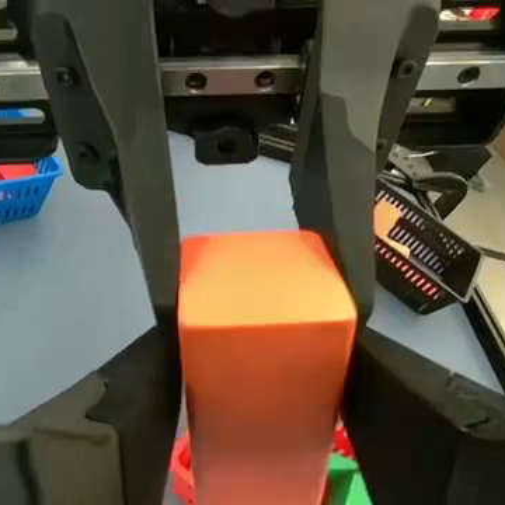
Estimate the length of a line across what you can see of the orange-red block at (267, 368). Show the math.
Actual span ≈ 3.0 cm
Opposite edges: (183, 368), (345, 368)
Span in the image = 345 - 183 = 162 px
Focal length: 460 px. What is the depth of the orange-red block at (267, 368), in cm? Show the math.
Distance from the camera = focal length × actual span / span in the image = 460 × 3.0 / 162 = 8.5 cm
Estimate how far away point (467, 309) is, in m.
0.501
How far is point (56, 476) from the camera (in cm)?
3.9
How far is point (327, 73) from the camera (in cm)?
9.9
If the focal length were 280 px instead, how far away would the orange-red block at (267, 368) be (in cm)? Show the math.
Distance from the camera = focal length × actual span / span in the image = 280 × 3.0 / 162 = 5.2 cm
